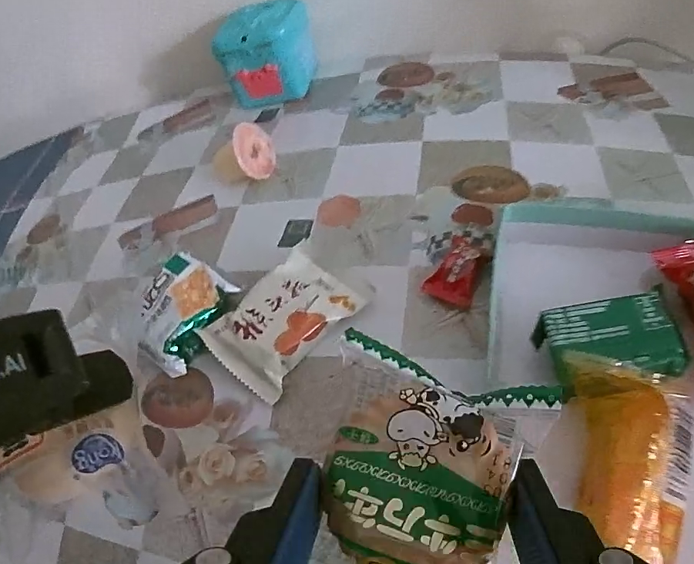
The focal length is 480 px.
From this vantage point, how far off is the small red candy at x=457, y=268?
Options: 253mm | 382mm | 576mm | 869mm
253mm
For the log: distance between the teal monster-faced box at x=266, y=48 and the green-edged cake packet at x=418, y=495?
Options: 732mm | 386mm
386mm
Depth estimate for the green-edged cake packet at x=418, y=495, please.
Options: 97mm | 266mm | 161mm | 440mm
97mm
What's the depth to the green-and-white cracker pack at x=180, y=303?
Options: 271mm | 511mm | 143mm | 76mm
271mm
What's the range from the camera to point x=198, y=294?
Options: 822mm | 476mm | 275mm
275mm
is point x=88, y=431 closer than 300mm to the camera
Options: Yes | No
Yes
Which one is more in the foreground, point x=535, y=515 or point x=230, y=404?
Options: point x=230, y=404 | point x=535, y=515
point x=535, y=515
